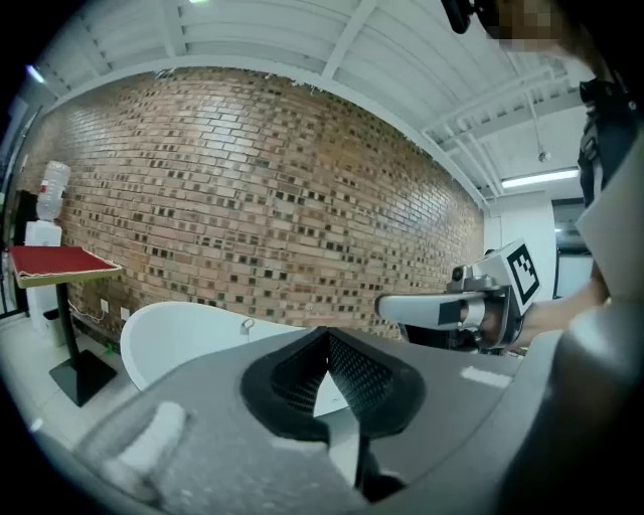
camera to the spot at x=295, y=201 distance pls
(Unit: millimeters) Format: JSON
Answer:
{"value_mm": 902}
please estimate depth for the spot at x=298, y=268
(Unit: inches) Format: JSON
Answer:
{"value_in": 36.6}
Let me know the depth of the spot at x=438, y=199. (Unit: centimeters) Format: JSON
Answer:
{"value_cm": 143.4}
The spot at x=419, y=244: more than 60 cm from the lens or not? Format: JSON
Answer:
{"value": true}
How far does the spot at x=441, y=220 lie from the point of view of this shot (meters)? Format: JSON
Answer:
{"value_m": 1.457}
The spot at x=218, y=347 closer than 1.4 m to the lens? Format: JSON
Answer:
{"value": true}
